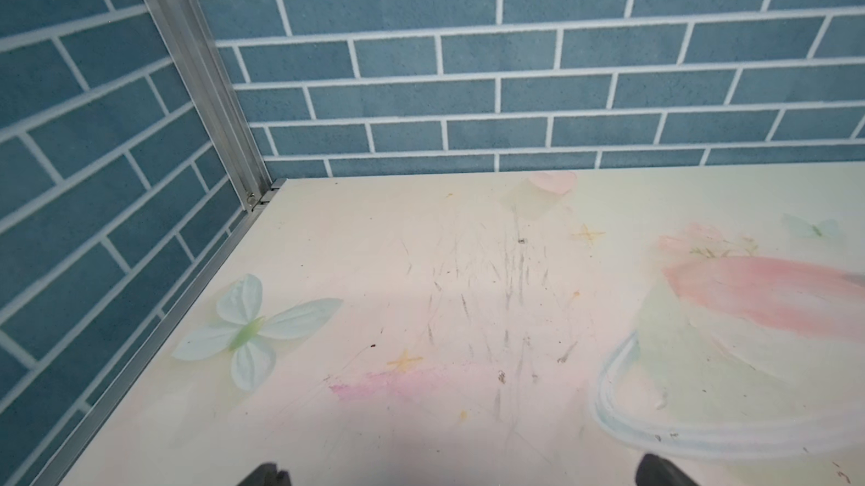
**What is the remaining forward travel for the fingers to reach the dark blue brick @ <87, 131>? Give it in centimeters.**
23.2 centimeters

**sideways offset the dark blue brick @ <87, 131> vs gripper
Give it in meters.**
left 0.287 meters

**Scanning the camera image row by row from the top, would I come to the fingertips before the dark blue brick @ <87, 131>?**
no

